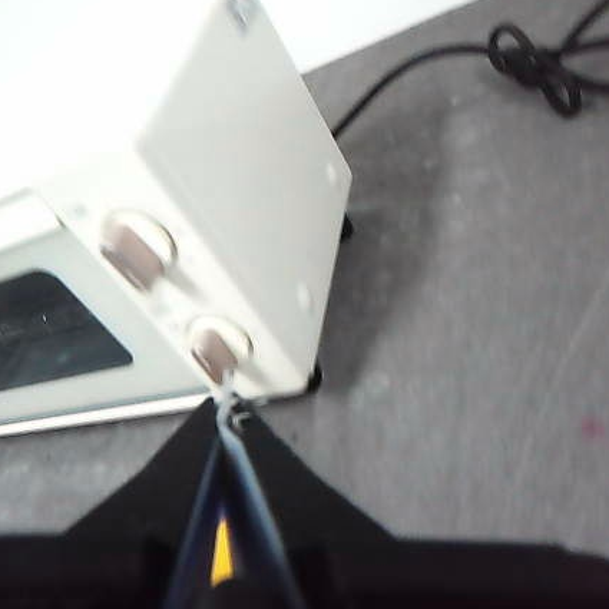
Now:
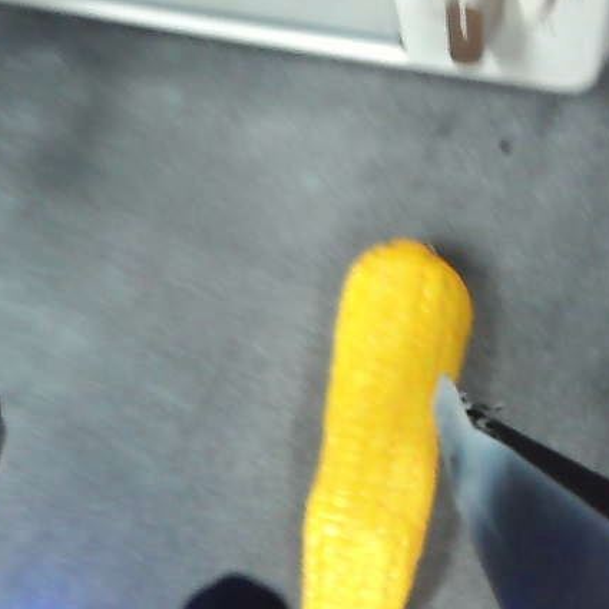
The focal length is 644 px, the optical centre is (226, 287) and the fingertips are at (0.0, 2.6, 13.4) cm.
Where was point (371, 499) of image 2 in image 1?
out of view
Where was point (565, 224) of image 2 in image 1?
[331, 471]
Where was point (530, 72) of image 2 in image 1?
[272, 386]
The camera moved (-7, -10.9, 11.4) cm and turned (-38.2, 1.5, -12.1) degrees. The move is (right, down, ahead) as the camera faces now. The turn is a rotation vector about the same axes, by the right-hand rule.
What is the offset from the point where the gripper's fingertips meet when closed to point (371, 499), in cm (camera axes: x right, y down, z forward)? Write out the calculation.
In image 1: out of view, so can't triangulate
Depth by eye ~ 19.9 cm
Right of the camera = (x - centre x) * depth / focal length = (371 - 226) * 19.9 / 644 = 4.5 cm
Down from the camera = (y - centre y) * depth / focal length = (499 - 287) * 19.9 / 644 = 6.6 cm
From the fingertips = (right, down, depth) - fingertips = (4.5, 6.6, 19.9) - (0.0, 2.6, 13.4) = (4.5, 4.0, 6.5) cm
Between the fingers? no
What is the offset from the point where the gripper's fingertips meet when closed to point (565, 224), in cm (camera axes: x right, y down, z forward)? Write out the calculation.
In image 1: (331, 471)
Lens distortion: small
Corrected for the turn = (331, 471) rotated by (38.2, -1.5, 12.1) degrees = (322, 45)
Shift in x = 322 - 565 = -243 px
Pixels from centre = 322 - 226 = 96 px
Depth = (focal length * move right - pixels from centre * move ahead) / shift = (644 * (-7) - 96 * 11.4) / (-243) = (-4508 - 1094.4) / (-243) = -5602.4 / (-243) = 23.1 cm
Right of the camera = (x - centre x) * depth / focal length = (565 - 226) * 23.1 / 644 = 12.2 cm
Down from the camera = (y - centre y) * depth / focal length = (224 - 287) * 23.1 / 644 = -2.3 cm
From the fingertips = (right, down, depth) - fingertips = (12.2, -2.3, 23.1) - (0.0, 2.6, 13.4) = (12.2, -4.9, 9.7) cm
Between the fingers? no
